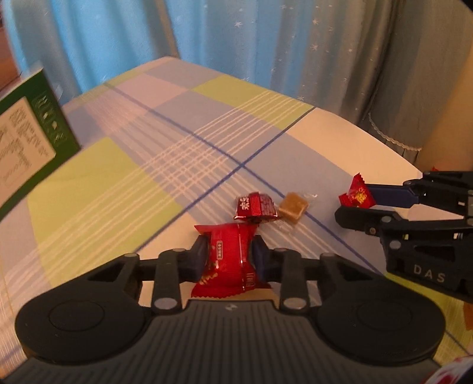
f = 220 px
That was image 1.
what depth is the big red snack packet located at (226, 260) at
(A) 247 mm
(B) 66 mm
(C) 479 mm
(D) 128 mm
(D) 128 mm
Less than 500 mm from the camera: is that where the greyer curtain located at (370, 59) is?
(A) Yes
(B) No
(B) No
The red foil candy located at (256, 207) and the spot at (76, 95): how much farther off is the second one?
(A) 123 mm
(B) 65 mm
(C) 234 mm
(C) 234 mm
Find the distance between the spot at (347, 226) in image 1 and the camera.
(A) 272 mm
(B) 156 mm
(B) 156 mm
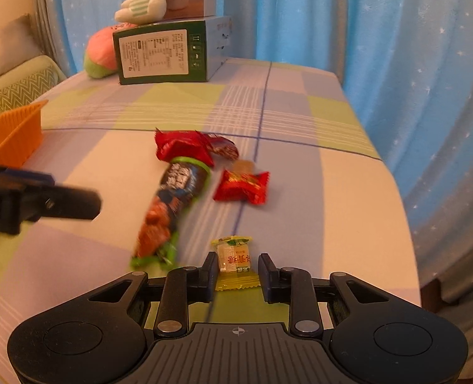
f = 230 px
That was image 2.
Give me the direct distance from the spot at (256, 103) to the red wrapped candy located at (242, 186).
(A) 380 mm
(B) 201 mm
(B) 201 mm
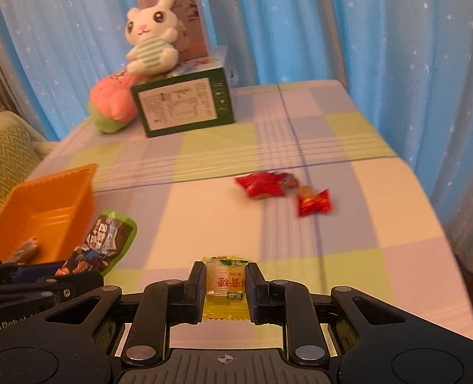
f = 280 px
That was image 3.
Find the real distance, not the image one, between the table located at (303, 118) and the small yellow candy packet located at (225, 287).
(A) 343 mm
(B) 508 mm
(B) 508 mm
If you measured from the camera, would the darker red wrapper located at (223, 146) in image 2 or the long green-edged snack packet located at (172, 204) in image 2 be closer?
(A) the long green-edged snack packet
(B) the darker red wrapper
(A) the long green-edged snack packet
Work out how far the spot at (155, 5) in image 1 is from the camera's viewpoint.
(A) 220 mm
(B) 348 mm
(B) 348 mm
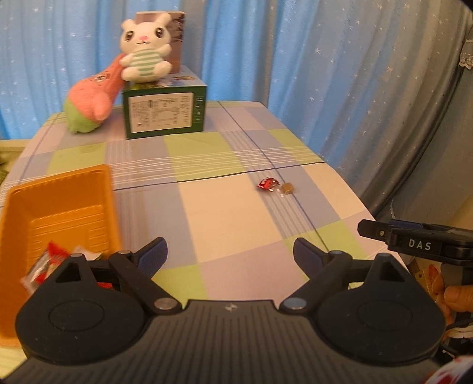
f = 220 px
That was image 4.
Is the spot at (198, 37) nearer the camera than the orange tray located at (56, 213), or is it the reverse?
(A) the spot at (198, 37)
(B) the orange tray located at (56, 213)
(B) the orange tray located at (56, 213)
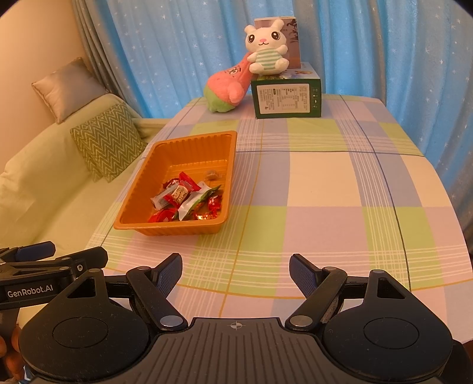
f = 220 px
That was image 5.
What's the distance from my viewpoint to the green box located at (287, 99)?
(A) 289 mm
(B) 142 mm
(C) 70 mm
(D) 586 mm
(D) 586 mm
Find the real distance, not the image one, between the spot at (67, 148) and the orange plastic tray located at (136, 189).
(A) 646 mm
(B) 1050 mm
(B) 1050 mm
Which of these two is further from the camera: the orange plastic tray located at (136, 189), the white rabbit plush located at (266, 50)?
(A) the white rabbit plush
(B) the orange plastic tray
(A) the white rabbit plush
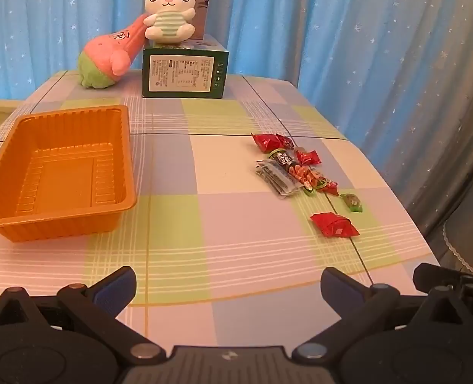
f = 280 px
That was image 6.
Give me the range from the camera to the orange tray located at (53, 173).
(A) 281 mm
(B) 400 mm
(B) 400 mm
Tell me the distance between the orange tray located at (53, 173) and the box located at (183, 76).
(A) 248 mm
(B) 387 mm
(B) 387 mm
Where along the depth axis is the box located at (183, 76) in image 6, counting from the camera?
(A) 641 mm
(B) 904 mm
(A) 641 mm
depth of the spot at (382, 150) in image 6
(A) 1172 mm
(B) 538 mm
(A) 1172 mm
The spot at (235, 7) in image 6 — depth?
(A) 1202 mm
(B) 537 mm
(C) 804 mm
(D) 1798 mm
(C) 804 mm
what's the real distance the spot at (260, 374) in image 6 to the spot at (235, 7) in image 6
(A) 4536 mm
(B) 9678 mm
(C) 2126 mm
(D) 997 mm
(D) 997 mm
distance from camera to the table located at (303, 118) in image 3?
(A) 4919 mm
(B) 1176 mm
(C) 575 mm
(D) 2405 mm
(C) 575 mm
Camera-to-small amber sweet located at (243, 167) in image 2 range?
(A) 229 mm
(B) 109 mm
(A) 229 mm
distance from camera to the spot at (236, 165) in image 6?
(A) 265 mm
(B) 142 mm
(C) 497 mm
(C) 497 mm
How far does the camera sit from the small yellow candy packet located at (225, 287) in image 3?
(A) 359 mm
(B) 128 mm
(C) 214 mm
(B) 128 mm
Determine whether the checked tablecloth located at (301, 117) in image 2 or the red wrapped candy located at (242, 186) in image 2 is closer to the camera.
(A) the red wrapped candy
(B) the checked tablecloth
(A) the red wrapped candy
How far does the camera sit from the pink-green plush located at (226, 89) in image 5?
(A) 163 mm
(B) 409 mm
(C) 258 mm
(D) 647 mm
(D) 647 mm
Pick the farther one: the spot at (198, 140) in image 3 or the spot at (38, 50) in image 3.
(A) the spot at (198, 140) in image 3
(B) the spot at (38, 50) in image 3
(B) the spot at (38, 50) in image 3
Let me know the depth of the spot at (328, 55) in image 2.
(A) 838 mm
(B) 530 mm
(B) 530 mm
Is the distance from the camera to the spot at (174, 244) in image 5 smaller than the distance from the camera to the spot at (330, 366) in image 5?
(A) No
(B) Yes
(A) No
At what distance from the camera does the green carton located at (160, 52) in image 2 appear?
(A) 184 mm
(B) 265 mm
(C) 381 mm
(C) 381 mm
